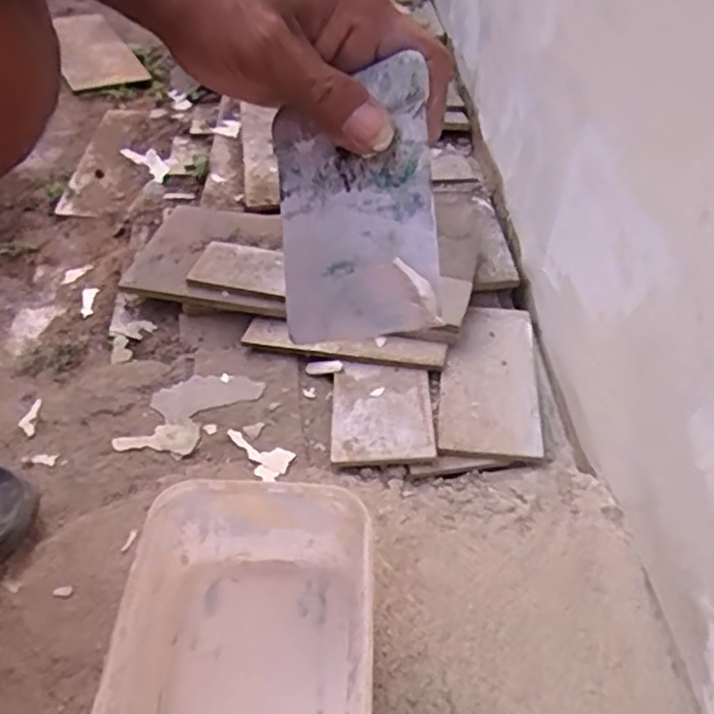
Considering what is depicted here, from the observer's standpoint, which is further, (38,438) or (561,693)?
(38,438)

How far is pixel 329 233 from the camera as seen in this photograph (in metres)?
0.303

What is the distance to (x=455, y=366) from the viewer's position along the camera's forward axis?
67.0 cm

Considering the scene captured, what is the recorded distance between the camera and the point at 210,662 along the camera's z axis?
17.92 inches

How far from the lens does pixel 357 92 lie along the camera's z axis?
28.2cm

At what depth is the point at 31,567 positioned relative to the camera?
511mm

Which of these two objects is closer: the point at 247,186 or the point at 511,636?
the point at 511,636

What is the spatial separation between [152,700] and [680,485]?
35.1 cm

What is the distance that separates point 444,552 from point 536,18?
0.548 m

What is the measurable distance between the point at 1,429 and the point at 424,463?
1.232 feet

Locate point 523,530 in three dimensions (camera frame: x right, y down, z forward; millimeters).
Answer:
(125, 130, 541)

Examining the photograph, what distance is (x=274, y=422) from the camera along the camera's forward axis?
0.640m

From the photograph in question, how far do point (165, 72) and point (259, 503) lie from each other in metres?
1.065

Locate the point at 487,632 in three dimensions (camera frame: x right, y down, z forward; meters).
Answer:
(0.086, 0.182, 0.477)

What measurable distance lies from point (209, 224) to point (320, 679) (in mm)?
535

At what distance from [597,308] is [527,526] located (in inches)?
7.36

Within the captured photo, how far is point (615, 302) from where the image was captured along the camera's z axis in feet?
1.812

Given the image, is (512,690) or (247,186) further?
(247,186)

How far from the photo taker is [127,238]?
0.876m

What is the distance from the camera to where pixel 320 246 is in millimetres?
306

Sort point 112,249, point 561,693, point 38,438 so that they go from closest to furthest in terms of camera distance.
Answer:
point 561,693 < point 38,438 < point 112,249

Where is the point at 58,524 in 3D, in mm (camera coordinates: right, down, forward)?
(-233, 131, 564)

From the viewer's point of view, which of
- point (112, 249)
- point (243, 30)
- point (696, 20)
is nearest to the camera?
point (243, 30)
